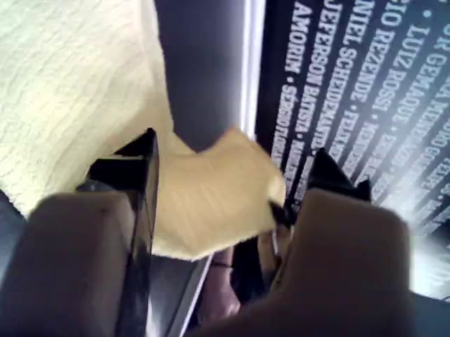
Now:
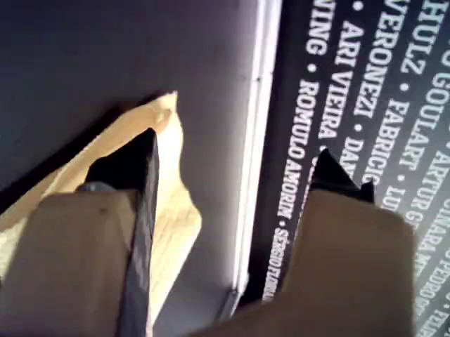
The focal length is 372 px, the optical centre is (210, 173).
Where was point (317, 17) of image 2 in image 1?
out of view
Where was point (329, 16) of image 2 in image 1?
out of view
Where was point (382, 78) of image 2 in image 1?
out of view
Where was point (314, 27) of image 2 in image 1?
out of view
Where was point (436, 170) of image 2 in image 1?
out of view
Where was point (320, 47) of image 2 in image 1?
out of view
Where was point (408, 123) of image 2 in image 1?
out of view
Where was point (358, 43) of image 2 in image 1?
out of view
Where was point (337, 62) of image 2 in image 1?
out of view
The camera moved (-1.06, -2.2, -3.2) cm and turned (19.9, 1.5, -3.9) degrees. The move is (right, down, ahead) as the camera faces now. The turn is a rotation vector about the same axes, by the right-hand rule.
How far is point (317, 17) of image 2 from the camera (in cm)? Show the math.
Match in image 1: out of view, so can't triangulate
Depth by eye ≈ 49.8 cm
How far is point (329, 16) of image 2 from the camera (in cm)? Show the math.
Match in image 1: out of view, so can't triangulate
Depth by eye ≈ 49.3 cm
